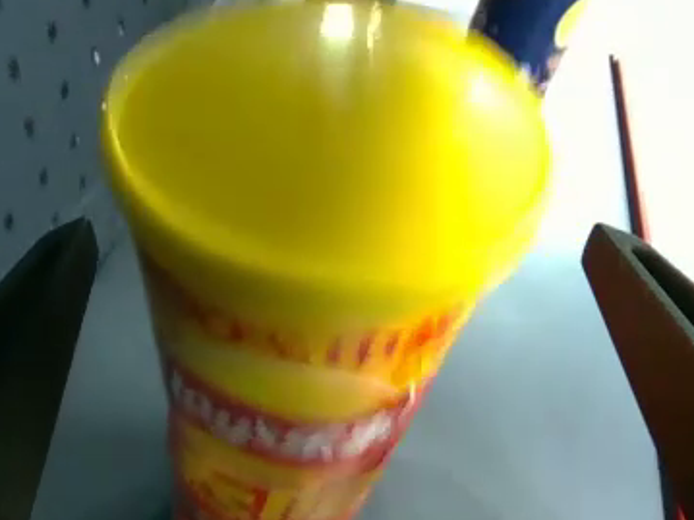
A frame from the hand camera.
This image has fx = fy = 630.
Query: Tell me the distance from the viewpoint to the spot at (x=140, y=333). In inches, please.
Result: It's 11.9 inches away.
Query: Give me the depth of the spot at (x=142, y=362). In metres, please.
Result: Somewhere near 0.293 metres.
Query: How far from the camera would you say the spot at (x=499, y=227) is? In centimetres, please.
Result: That's 9.0 centimetres.
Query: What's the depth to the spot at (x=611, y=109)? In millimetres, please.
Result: 502 millimetres.
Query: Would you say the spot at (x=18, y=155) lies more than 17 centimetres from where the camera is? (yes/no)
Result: yes
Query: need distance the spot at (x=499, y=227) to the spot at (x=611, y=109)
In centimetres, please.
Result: Roughly 46.3 centimetres in a straight line.
